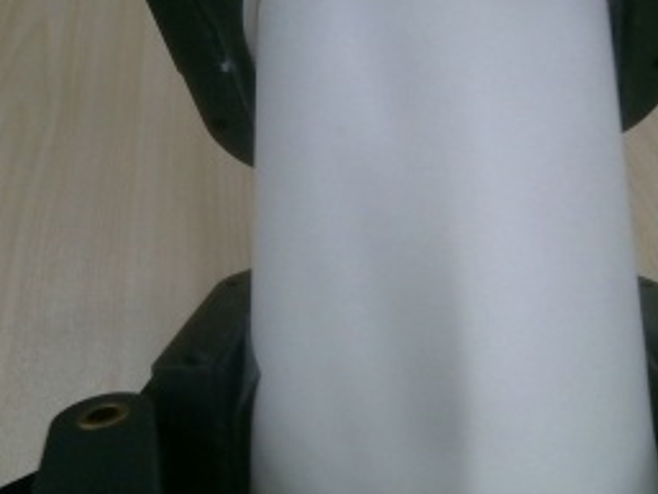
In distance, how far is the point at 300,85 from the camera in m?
0.064

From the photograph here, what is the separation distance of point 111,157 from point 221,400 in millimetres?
156

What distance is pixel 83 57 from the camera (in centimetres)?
22.7

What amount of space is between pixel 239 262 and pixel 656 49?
0.430ft

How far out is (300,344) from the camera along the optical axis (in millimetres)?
61

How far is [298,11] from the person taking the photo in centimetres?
6.3

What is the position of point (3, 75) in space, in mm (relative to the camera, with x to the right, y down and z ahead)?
(-123, -65, 225)

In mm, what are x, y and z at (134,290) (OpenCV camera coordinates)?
(-57, 13, 170)

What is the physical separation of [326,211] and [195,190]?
0.135 metres

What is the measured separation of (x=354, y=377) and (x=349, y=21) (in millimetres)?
37

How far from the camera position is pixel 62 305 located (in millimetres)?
170

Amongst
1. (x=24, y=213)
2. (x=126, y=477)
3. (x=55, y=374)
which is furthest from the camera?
(x=24, y=213)

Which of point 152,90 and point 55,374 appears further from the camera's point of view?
point 152,90

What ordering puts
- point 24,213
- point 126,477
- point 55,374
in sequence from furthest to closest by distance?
1. point 24,213
2. point 55,374
3. point 126,477

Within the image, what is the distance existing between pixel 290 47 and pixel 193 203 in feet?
0.418

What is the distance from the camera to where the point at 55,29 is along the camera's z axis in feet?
0.776

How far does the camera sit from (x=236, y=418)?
0.065 meters

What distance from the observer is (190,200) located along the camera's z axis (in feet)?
0.610

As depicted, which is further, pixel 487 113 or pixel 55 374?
pixel 55 374

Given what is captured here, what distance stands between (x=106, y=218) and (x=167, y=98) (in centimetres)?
5.4

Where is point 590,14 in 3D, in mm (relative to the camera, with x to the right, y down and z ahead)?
(29, -26, 60)

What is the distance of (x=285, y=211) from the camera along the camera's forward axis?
6.6 centimetres

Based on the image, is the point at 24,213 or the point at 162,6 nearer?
the point at 162,6
